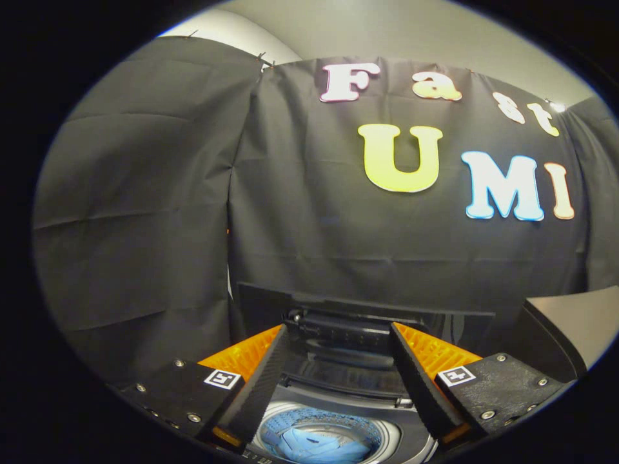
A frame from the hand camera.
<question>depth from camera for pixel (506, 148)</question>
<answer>19.7 inches</answer>
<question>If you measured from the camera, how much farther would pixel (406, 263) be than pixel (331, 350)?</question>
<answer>17.3 inches</answer>
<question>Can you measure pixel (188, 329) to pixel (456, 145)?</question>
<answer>49.6 inches</answer>
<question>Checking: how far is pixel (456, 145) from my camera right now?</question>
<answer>23.8 inches</answer>
